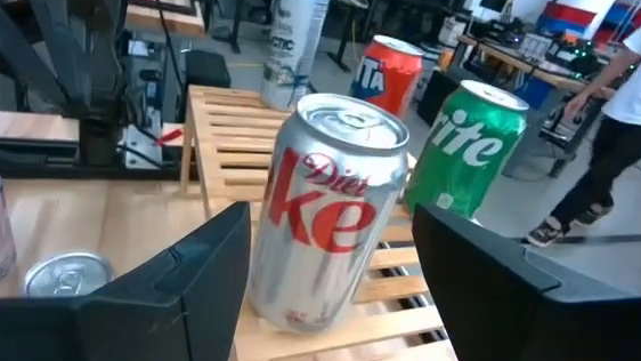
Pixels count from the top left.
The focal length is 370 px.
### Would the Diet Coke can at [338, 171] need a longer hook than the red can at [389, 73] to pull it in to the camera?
No.

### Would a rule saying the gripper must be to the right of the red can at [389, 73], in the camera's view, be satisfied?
No.

